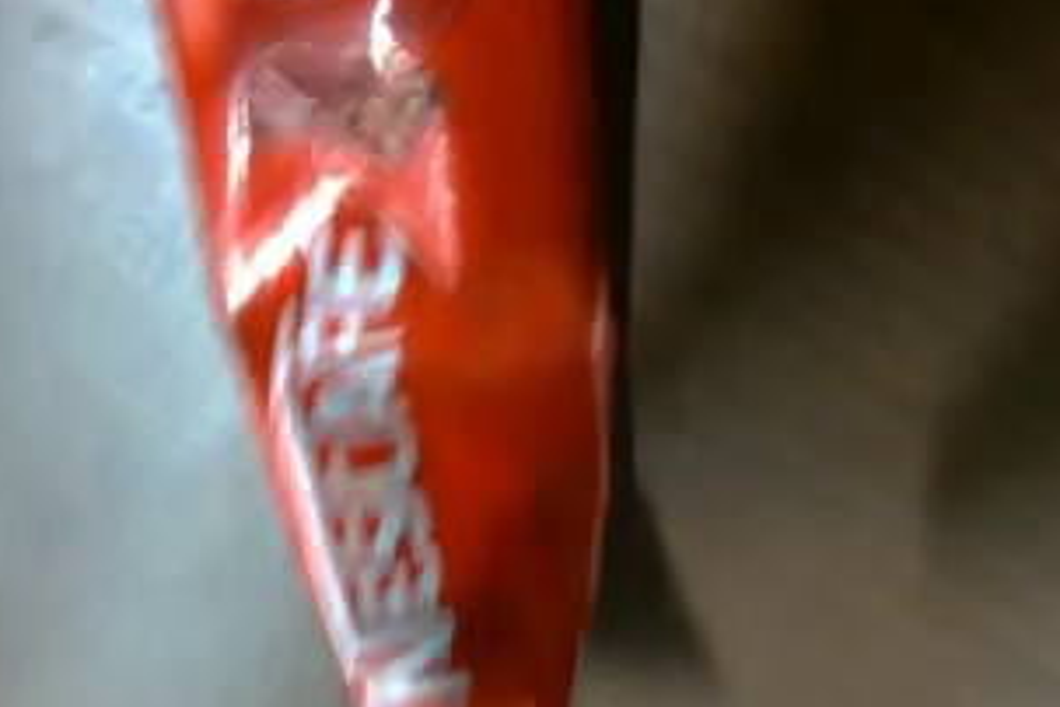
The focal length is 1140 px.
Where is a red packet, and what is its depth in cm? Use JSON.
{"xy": [376, 1], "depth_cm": 6.8}
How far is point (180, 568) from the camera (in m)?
0.13
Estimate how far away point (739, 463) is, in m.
0.11
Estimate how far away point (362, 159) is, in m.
0.07
